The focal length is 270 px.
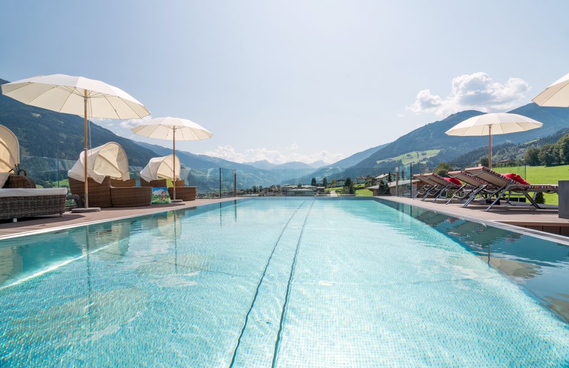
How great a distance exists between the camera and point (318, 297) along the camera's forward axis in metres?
1.80

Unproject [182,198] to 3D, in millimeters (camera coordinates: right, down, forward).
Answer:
(-3934, 557, 10547)

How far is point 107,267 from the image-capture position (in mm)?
2312

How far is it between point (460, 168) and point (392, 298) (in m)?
12.3

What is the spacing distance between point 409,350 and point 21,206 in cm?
607

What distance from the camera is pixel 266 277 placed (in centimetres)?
216

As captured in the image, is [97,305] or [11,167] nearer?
[97,305]

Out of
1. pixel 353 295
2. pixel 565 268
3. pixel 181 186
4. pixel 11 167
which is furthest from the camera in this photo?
pixel 181 186

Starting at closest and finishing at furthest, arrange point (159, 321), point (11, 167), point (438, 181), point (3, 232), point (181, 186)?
point (159, 321), point (3, 232), point (11, 167), point (438, 181), point (181, 186)

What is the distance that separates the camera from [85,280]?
6.57ft

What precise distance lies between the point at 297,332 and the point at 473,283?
1.42m

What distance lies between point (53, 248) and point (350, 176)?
12.6m

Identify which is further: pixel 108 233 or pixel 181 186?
pixel 181 186

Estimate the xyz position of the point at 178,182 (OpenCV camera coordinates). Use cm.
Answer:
(-429, -4, 1103)

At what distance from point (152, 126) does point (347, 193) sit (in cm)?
918

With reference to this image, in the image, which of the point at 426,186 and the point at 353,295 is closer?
the point at 353,295

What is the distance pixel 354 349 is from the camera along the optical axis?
122 centimetres

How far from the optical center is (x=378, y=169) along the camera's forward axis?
13031mm

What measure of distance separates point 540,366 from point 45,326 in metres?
2.21

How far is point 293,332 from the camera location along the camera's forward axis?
137 centimetres

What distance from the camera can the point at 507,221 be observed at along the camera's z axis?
423cm

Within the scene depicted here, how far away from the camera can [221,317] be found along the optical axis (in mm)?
1504

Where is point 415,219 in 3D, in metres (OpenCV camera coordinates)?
(2.60, 0.70, 5.42)
